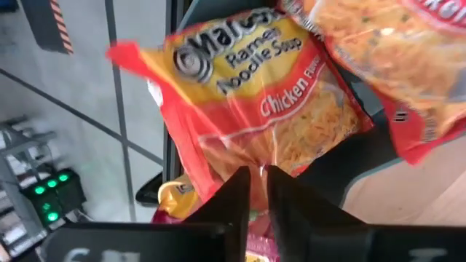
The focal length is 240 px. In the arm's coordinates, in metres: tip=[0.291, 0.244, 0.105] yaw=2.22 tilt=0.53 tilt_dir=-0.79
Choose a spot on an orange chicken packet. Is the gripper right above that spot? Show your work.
Orange chicken packet: at (254, 109)
Spot straight below the gripper: (274, 154)
Gap right in the image ~ -0.015 m
Gap up in the image ~ 0.021 m
Image right, in the arm's axes = (cos(yaw), sin(yaw)) = (cos(2.22), sin(2.22)) = (-0.605, 0.797)
Image up, in the arm's axes = (-sin(yaw), cos(yaw)) = (-0.797, -0.605)
Move = gap right * image right + gap up * image up = -0.015 * (-0.605, 0.797) + 0.021 * (-0.797, -0.605) = (-0.008, -0.025) m
New position = tip + move = (0.291, 0.244) + (-0.008, -0.025) = (0.283, 0.219) m
Length of the move = sqrt((-0.008)**2 + (-0.025)**2) = 0.026 m
Lined up (within 0.02 m)? 0.026 >= 0.02, so no
